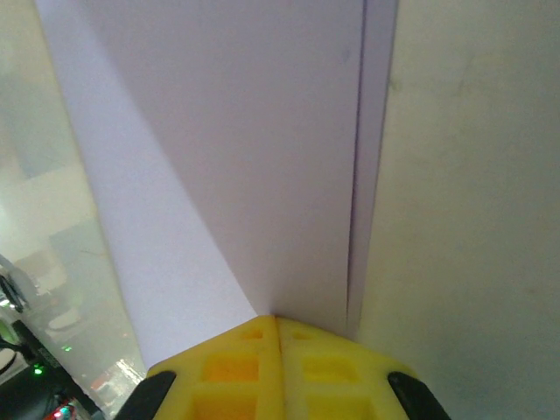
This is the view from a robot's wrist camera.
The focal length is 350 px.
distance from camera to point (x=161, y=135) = 0.084 m
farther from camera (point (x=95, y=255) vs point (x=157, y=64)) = Point (x=95, y=255)
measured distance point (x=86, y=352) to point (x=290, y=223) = 0.282 m
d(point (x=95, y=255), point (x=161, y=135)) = 0.101 m
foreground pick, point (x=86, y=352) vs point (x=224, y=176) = Point (x=224, y=176)
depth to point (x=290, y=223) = 0.069 m
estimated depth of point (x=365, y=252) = 0.060 m
